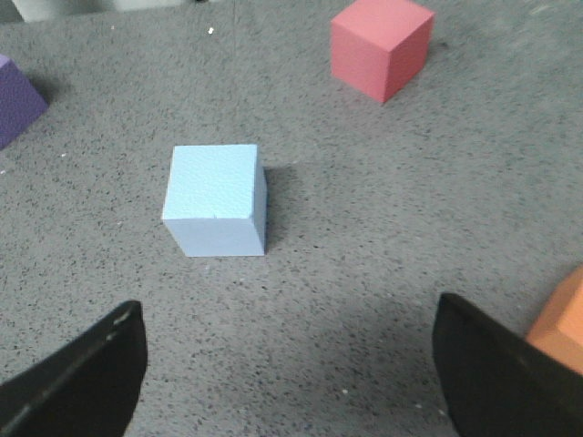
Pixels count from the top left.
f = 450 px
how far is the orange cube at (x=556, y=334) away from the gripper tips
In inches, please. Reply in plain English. Distance from the fingertips to the orange cube at (x=556, y=334): 7 inches.
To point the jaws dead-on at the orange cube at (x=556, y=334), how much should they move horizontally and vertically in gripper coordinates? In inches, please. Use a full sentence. Go 5 inches right and 3 inches down.
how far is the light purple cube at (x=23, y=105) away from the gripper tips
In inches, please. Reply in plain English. Distance from the fingertips to the light purple cube at (x=23, y=105): 16 inches.
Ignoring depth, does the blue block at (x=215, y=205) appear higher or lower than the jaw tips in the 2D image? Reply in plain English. The blue block at (x=215, y=205) is higher in the 2D image.
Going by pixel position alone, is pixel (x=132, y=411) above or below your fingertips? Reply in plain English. Pixel (x=132, y=411) appears below the fingertips in the picture.
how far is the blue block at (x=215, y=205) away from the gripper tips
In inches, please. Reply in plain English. Distance from the fingertips to the blue block at (x=215, y=205): 7 inches.
